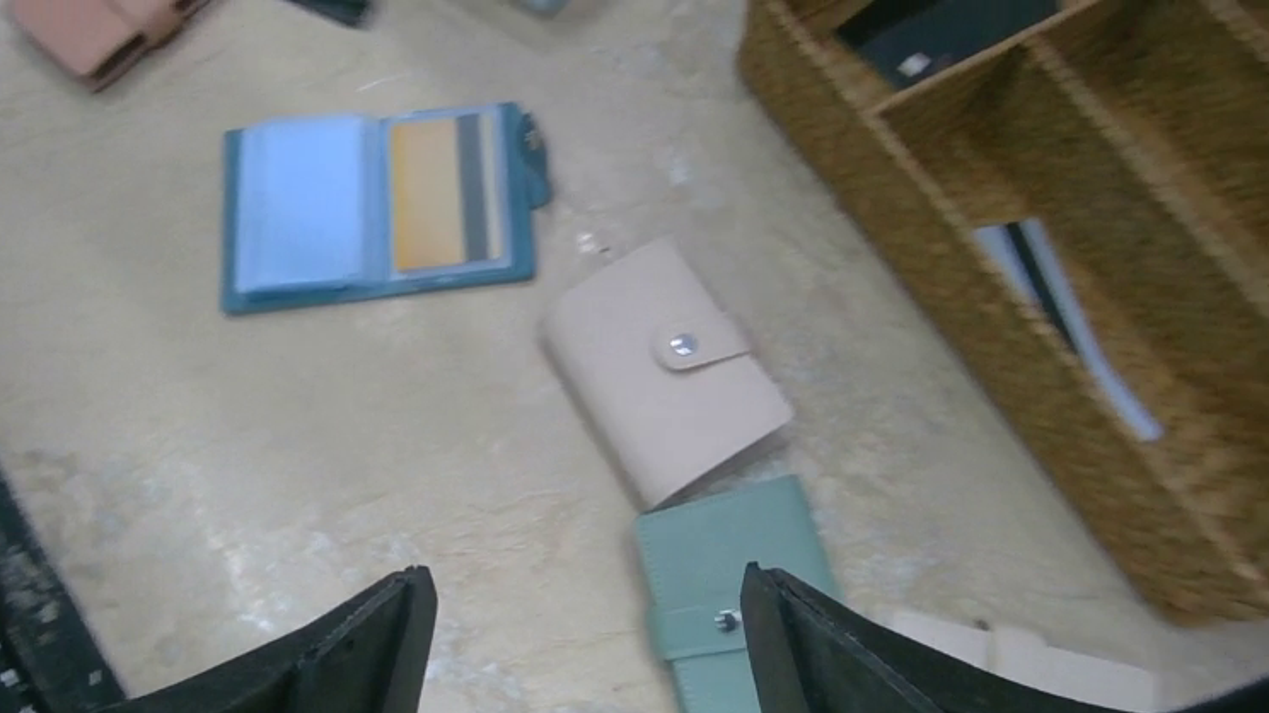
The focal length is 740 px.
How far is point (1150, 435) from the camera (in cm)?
33.5
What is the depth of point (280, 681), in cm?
8.1
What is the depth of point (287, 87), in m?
0.41
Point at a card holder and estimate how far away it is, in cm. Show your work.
Position in the image: (376, 205)
Endpoints: (225, 220), (548, 184)
Apparent size = sqrt((548 - 225)^2 + (220 - 184)^2) = 325 px
Physical size ≈ 16.8 cm
Depth = focal length * physical size / apparent size = 740 * 16.8 / 325 = 38.3 cm
